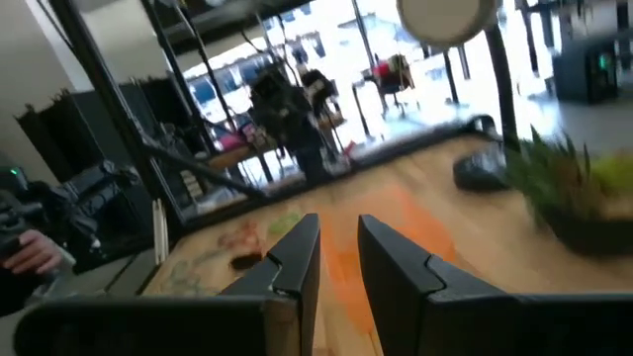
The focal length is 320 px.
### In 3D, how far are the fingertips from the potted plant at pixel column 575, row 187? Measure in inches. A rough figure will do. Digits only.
11

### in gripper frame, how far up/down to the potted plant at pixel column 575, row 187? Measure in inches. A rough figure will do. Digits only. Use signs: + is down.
2

